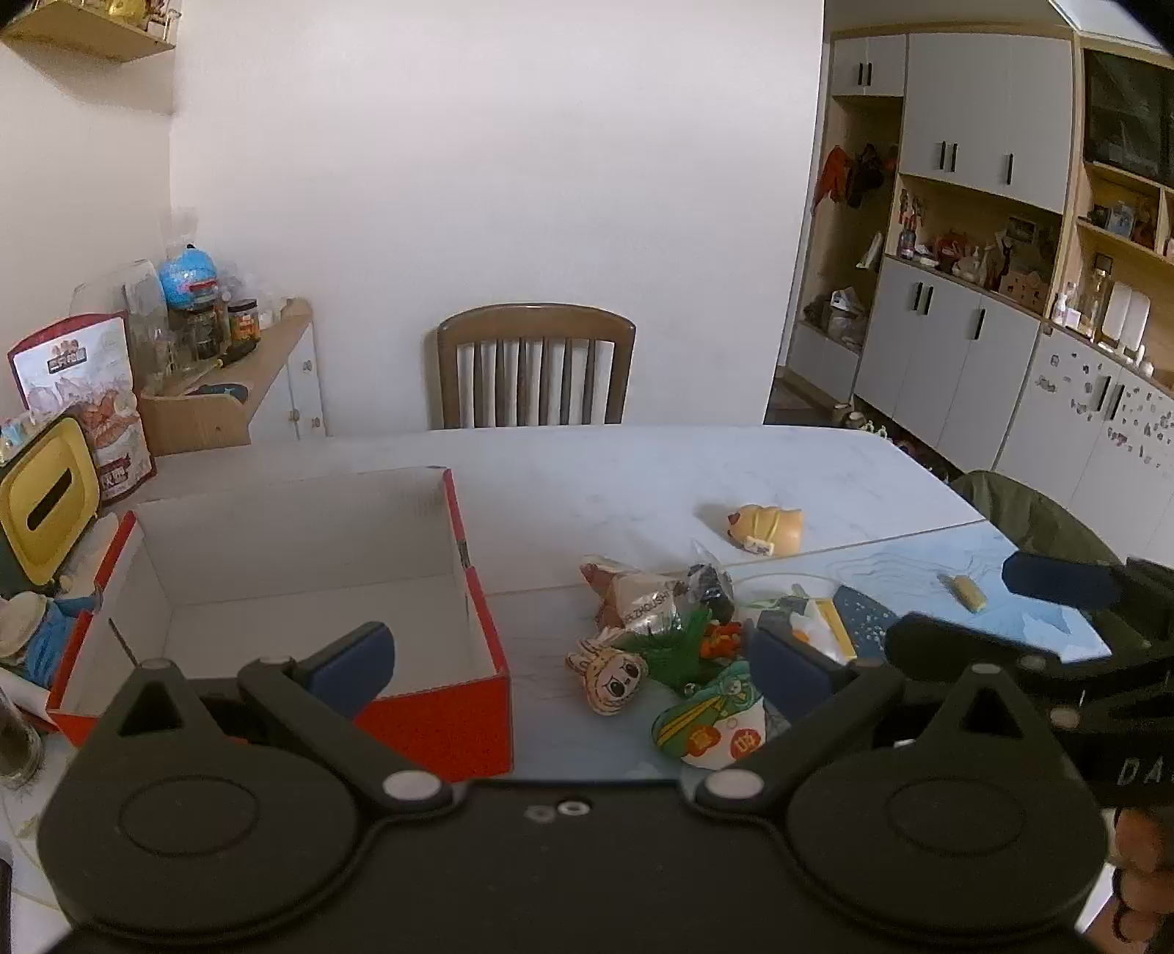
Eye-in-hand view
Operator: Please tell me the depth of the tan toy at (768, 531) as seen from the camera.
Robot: It's roughly 52.2cm from the lens.
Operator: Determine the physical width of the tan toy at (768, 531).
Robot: Best guess: 4.7cm.
